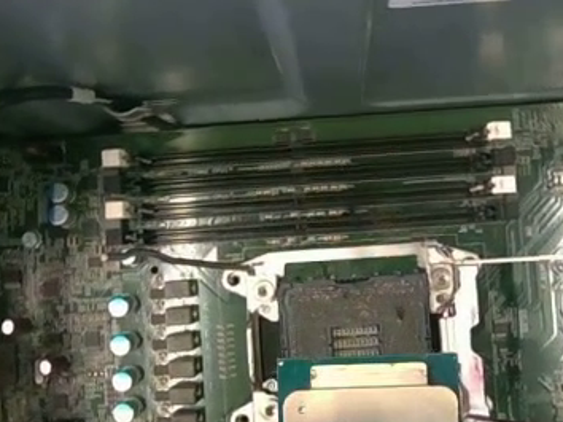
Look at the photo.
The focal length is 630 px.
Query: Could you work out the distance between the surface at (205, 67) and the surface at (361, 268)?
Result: Around 0.100 m, point to point.
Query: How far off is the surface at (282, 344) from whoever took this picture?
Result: Estimated at 0.248 m.
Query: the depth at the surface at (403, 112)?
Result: Somewhere near 0.252 m.
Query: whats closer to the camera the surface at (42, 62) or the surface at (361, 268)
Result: The surface at (42, 62) is nearer the lens.
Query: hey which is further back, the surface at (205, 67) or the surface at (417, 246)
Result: The surface at (417, 246), by depth.
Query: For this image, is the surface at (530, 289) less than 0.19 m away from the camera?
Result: nope
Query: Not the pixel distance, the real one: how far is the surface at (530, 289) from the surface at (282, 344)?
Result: It's about 0.101 m.
